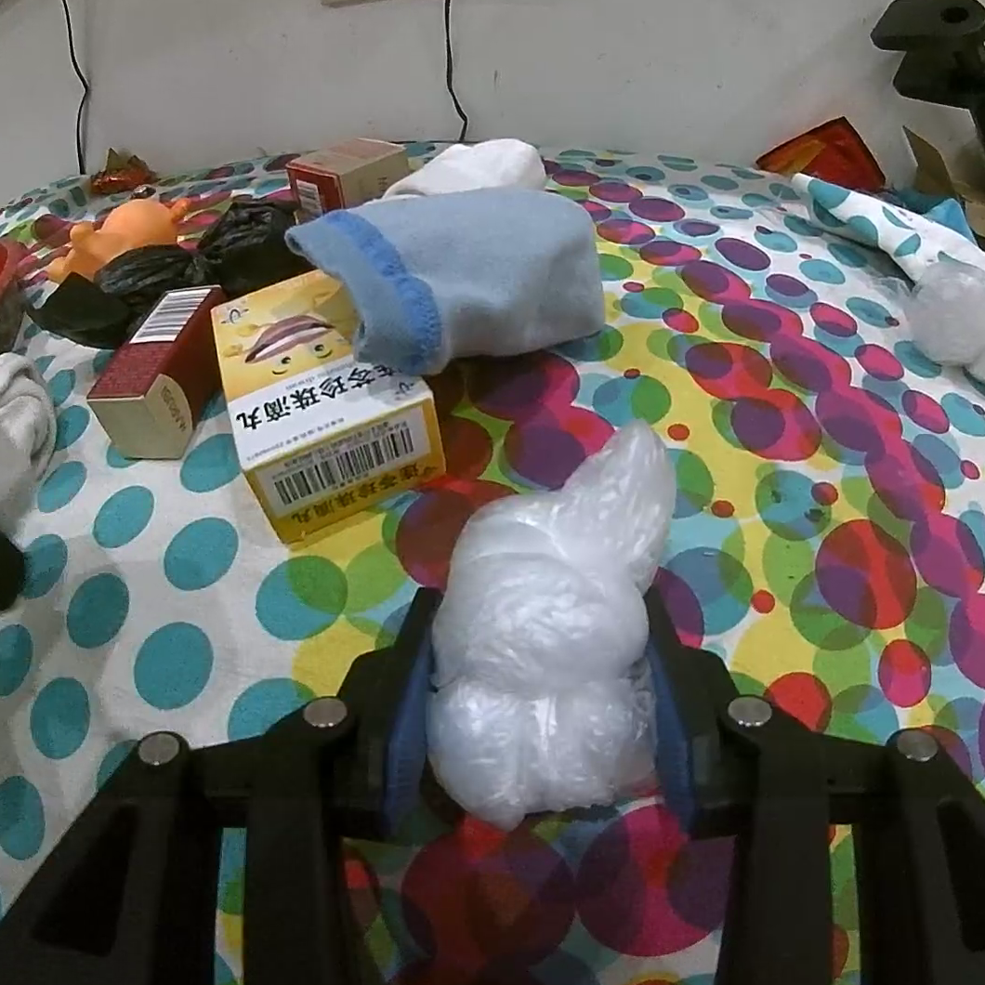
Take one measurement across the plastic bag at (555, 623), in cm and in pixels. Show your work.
Actual size ≈ 3.7 cm
Opposite edges: (435, 616), (650, 629)
Apparent size = sqrt((650 - 435)^2 + (629 - 616)^2) = 215 px
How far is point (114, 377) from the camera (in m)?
0.147
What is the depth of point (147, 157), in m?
0.366
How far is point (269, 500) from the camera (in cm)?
12.8
